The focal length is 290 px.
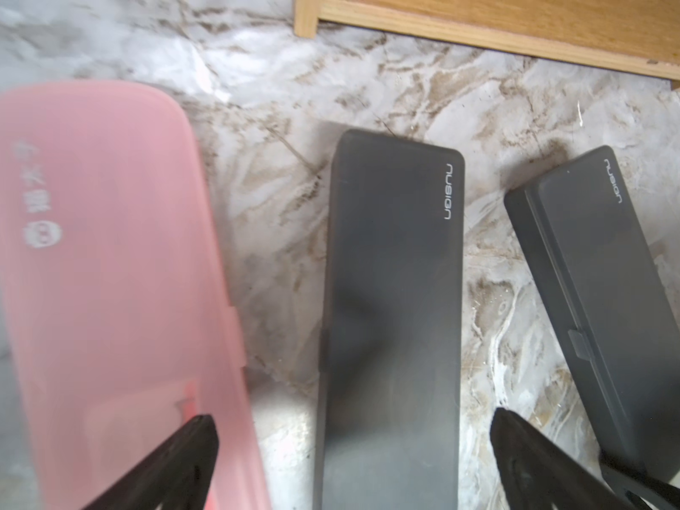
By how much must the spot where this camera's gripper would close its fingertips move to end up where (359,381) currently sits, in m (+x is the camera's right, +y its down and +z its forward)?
(0.004, -0.001, 0.033)

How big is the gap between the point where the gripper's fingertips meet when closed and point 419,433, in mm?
55

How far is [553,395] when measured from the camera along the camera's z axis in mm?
178

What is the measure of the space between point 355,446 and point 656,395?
0.195 metres

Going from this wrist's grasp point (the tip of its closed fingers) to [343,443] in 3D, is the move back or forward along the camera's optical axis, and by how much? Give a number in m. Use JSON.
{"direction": "forward", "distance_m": 0.029}

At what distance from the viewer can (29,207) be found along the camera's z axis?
0.111 meters

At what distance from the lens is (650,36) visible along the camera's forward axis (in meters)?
0.192

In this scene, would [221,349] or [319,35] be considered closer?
[221,349]

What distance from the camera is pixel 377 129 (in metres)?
0.166

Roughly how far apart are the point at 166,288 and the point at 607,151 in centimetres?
25.2

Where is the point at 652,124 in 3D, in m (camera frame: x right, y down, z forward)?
(0.249, -0.097, 0.218)

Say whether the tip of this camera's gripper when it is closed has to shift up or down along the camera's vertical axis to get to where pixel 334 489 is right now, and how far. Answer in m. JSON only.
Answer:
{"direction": "down", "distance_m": 0.041}

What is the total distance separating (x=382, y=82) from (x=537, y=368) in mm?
193

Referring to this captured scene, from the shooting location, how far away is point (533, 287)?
18.1 centimetres

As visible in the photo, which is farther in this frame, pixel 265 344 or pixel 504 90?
pixel 504 90

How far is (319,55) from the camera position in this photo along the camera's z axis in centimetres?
16.2

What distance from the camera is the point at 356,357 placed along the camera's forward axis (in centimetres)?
12.7

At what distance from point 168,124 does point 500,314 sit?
19.9 centimetres

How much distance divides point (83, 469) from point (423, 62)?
24.5 cm

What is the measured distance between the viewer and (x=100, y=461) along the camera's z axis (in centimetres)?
11.0

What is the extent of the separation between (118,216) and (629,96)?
341mm

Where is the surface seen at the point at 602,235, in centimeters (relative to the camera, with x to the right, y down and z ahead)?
(15.8, -1.1, 16.4)

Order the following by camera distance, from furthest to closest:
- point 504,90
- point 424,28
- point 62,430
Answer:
point 504,90 > point 424,28 > point 62,430

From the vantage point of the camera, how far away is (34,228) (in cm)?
11.1

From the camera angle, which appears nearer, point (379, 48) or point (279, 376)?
point (279, 376)

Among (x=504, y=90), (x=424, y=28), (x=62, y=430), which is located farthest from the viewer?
(x=504, y=90)

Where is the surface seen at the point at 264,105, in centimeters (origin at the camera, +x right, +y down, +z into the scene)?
(-3.9, -7.2, 15.3)
